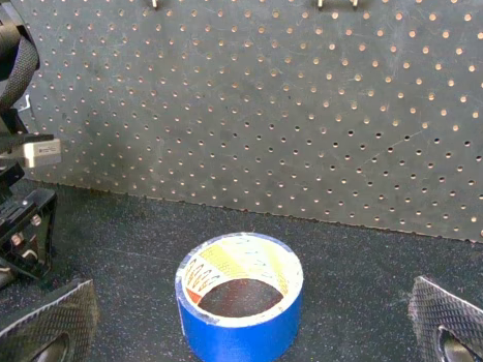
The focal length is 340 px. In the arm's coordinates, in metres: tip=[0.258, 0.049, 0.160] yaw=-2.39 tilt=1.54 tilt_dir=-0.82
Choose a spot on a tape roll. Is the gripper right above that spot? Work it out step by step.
Tape roll: at (240, 274)
Going straight down, the gripper lands: below the picture
Error right in the picture ~ -0.015 m
Error up in the picture ~ 0.145 m
Picture right, in the arm's axes = (cos(yaw), sin(yaw)) = (cos(-2.39), sin(-2.39)) = (-0.731, -0.683)
Picture up, in the arm's axes = (-sin(yaw), cos(yaw)) = (0.683, -0.731)
Move = error right * picture right + error up * picture up = -0.015 * (-0.731, -0.683) + 0.145 * (0.683, -0.731) = (0.110, -0.096) m
Target = tip + move = (0.258, 0.049) + (0.110, -0.096) = (0.368, -0.047) m
Length of the move = sqrt(0.110**2 + (-0.096)**2) = 0.146 m
Lined up (within 0.02 m)? 0.146 >= 0.02, so no
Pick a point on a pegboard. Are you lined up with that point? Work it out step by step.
Pegboard: at (383, 114)
Going straight down, the gripper lands: below the picture
Error right in the picture ~ 0.113 m
Error up in the picture ~ 0.230 m
Picture right, in the arm's axes = (cos(yaw), sin(yaw)) = (cos(-2.39), sin(-2.39)) = (-0.731, -0.683)
Picture up, in the arm's axes = (-sin(yaw), cos(yaw)) = (0.683, -0.731)
Move = error right * picture right + error up * picture up = 0.113 * (-0.731, -0.683) + 0.230 * (0.683, -0.731) = (0.074, -0.245) m
Target = tip + move = (0.258, 0.049) + (0.074, -0.245) = (0.332, -0.196) m
Length of the move = sqrt(0.074**2 + (-0.245)**2) = 0.256 m
Lined up (within 0.02 m)? 0.256 >= 0.02, so no
